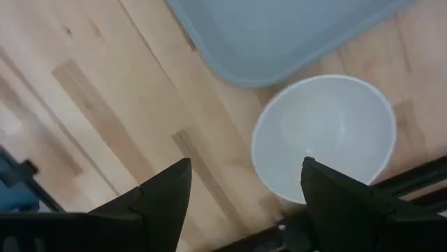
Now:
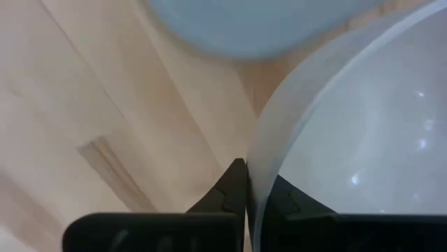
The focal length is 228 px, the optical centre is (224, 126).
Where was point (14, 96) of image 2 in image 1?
[148, 109]
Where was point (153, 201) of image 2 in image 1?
[210, 167]
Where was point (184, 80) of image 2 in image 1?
[227, 98]
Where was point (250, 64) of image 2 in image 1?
[262, 88]
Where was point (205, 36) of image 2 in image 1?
[237, 77]
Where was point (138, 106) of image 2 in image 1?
[204, 112]
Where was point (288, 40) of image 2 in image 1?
[280, 76]
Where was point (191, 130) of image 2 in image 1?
[231, 125]
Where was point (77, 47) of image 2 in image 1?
[177, 84]
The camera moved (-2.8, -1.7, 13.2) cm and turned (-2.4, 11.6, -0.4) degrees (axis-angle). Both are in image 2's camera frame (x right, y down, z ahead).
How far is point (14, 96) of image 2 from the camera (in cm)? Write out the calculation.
Match in image 1: (148, 109)
Lens distortion: small
Without the rotation = (148, 109) rotated by (2.4, -11.6, 0.4) degrees = (92, 96)
Disparity in x = 92 − 14 = 78 px
Pixels from centre = 92 − 224 = -132 px
Depth = (focal length × move right − pixels from centre × move ahead) ÷ disparity = (228 × (-2.8) − (-132) × 13.2) ÷ 78 = (-638.4 − (-1742.4)) ÷ 78 = 1104 ÷ 78 = 14.2 cm
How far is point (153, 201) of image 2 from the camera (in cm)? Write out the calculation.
Match in image 1: (210, 167)
Lens distortion: small
Without the rotation = (210, 167) rotated by (2.4, -11.6, 0.4) degrees = (162, 158)
Disparity in y = 158 − 201 = -43 px
Pixels from centre = 158 − 126 = 32 px
Depth = (focal length × move down − pixels from centre × move ahead) ÷ disparity = (228 × (-1.7) − 32 × 13.2) ÷ (-43) = (-387.6 − 422.4) ÷ (-43) = -810 ÷ (-43) = 18.8 cm
